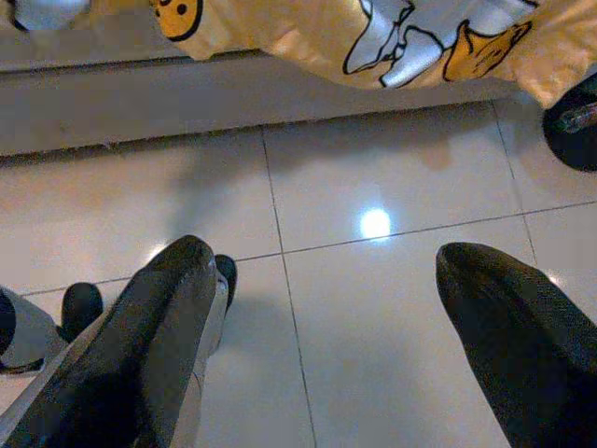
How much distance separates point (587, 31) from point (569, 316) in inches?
24.40

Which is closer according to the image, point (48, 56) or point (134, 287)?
point (134, 287)

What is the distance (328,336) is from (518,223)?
46.9 centimetres

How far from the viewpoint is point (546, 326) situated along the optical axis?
0.064 metres

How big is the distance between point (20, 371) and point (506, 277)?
0.556 metres

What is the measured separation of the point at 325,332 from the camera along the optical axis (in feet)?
2.291

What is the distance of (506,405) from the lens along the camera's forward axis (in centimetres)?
7.6

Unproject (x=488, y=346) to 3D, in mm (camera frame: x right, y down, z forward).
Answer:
(41, 27, 80)

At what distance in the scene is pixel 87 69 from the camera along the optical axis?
0.483 meters

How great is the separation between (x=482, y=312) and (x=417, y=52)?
0.508 meters

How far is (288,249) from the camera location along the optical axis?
0.715m

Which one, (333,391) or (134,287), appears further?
(333,391)

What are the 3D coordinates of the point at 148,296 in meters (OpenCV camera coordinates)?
(-0.028, 0.014, 0.071)

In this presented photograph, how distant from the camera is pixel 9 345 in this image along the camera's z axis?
0.395 m

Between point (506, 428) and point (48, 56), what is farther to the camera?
point (48, 56)

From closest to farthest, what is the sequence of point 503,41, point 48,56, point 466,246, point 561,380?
point 561,380, point 466,246, point 48,56, point 503,41

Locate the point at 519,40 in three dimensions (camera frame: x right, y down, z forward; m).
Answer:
(0.321, -0.261, 0.543)

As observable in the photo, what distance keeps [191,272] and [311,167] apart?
672 millimetres

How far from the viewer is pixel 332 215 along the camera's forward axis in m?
0.735

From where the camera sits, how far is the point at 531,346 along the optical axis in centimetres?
6.6

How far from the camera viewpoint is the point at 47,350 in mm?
479

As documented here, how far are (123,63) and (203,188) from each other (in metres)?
0.272

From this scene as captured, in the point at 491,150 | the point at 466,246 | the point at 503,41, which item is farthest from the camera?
the point at 491,150
